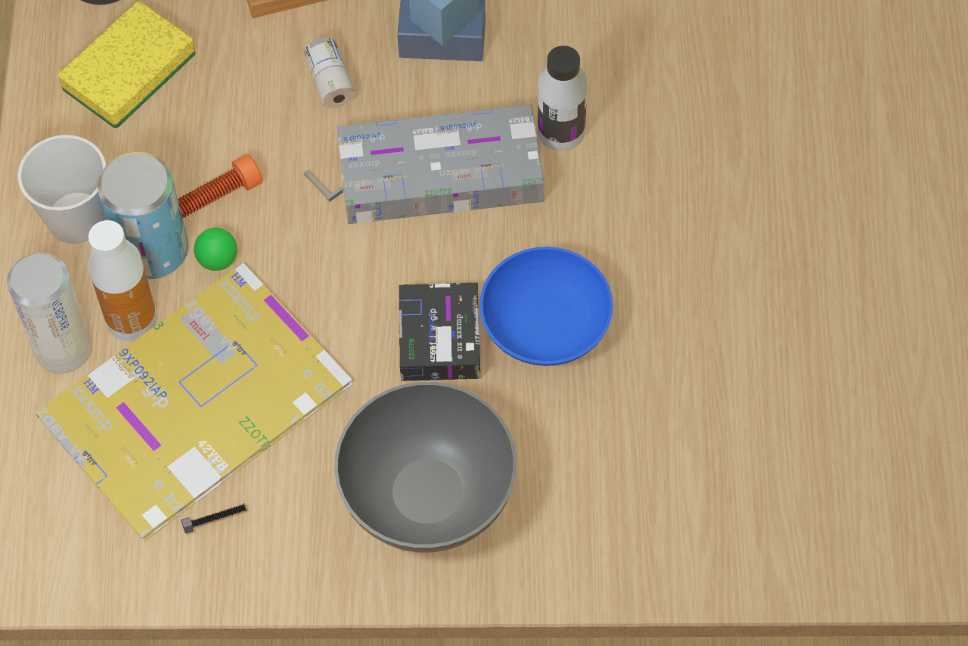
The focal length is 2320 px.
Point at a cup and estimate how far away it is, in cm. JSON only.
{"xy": [64, 185], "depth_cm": 217.0}
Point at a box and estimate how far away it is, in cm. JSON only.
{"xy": [439, 331], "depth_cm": 207.9}
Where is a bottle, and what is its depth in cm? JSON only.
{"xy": [562, 100], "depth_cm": 212.7}
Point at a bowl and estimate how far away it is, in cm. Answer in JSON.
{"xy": [546, 305], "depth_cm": 211.9}
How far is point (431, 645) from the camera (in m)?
2.817
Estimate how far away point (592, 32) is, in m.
2.265
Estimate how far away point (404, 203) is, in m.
2.146
